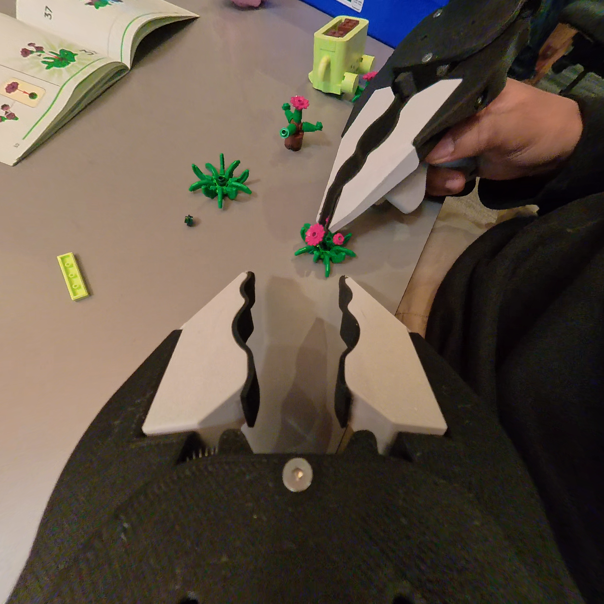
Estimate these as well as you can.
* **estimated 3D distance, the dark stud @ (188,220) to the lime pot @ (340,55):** 0.220 meters
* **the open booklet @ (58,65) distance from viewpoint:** 0.197 meters
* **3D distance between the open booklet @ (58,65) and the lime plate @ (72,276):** 0.184 meters
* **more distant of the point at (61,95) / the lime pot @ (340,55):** The lime pot @ (340,55)
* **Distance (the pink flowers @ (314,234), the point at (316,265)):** 0.026 meters
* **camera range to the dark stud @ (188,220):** 0.176 meters
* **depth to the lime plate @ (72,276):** 0.149 meters
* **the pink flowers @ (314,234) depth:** 0.170 meters
